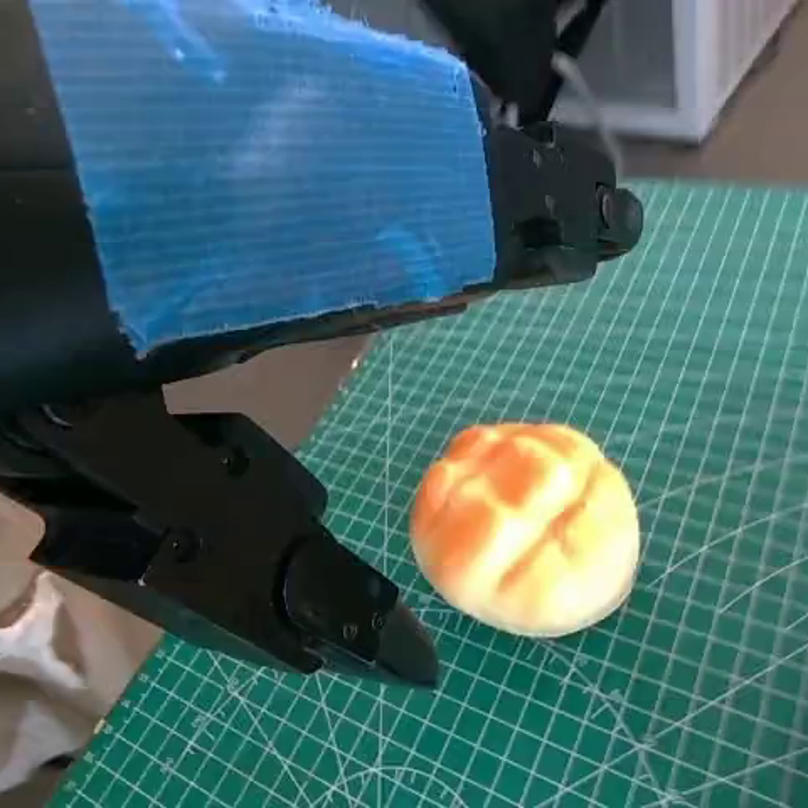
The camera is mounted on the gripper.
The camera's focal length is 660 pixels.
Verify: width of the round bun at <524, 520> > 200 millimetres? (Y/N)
N
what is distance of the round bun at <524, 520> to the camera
0.206 metres
